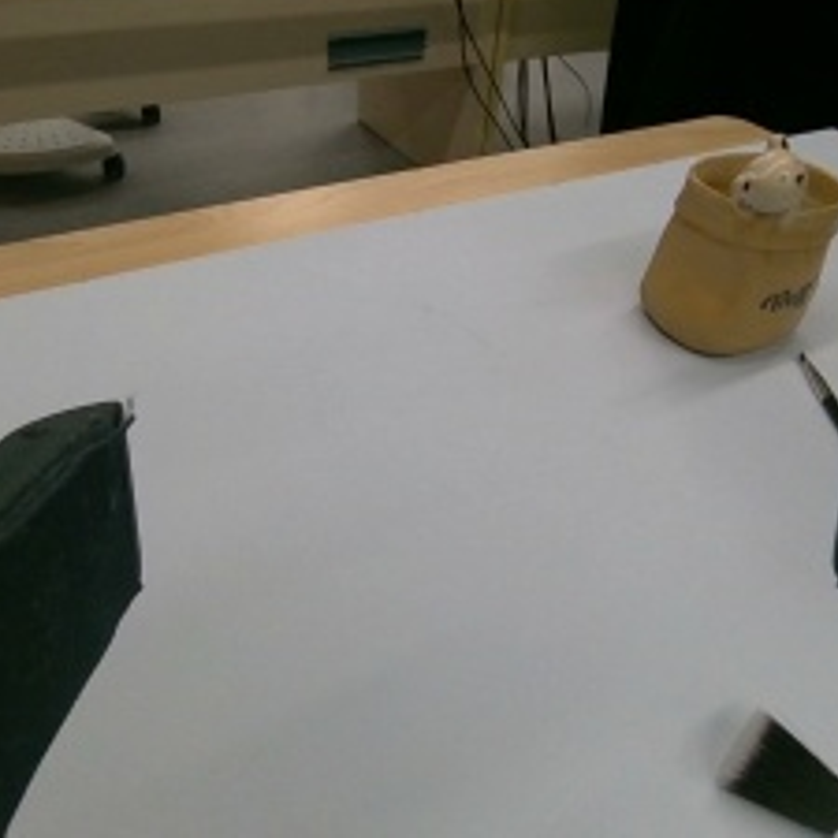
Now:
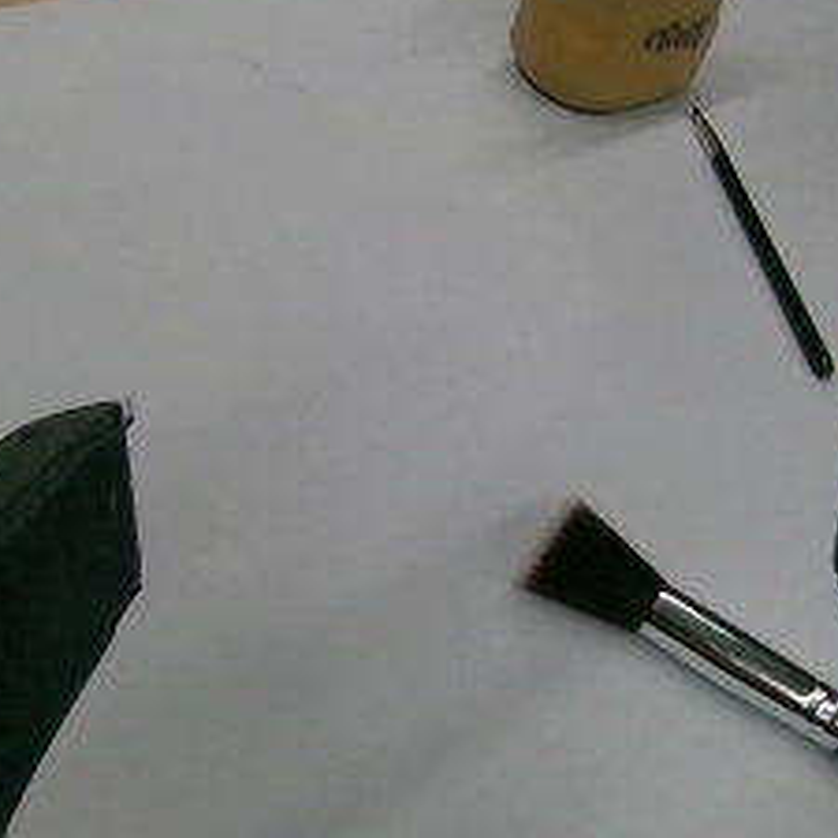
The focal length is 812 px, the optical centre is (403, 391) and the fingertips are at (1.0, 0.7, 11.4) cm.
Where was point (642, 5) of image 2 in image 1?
[760, 277]
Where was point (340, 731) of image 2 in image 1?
out of view
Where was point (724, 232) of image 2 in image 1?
[832, 455]
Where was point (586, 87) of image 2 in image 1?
[709, 335]
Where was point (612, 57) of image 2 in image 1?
[734, 314]
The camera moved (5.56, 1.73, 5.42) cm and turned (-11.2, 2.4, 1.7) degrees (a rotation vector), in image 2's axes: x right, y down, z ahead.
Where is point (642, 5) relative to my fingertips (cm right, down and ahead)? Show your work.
In image 1: (760, 277)
Lens distortion: small
With the camera's turn undone = (760, 277) rotated by (11.2, -2.4, -1.7) degrees = (730, 101)
Shift in y = 101 - 5 = 96 px
Pixels from centre = 101 - 391 = -290 px
Depth = (focal length * move down - pixels from centre * move ahead) / shift = (812 * 1.73 - (-290) * 5.42) / 96 = (1404.76 - (-1571.8)) / 96 = 2976.56 / 96 = 31.0 cm
Right of the camera: about 9.2 cm
Down from the camera: about -14.8 cm
From the fingertips = (right, down, depth) - fingertips = (9.2, -14.8, 31.0) - (1.0, 0.7, 11.4) = (8.2, -15.5, 19.6) cm
Is that point where the fingertips would close? no
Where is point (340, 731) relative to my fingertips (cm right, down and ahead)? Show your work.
In image 1: out of view, so can't triangulate
Depth by eye: about 17.1 cm
Right of the camera = (x - centre x) * depth / focal length = (340 - 403) * 17.1 / 812 = -1.3 cm
Down from the camera = (y - centre y) * depth / focal length = (731 - 391) * 17.1 / 812 = 7.2 cm
From the fingertips = (right, down, depth) - fingertips = (-1.3, 7.2, 17.1) - (1.0, 0.7, 11.4) = (-2.3, 6.5, 5.7) cm
Is that point where the fingertips would close? no
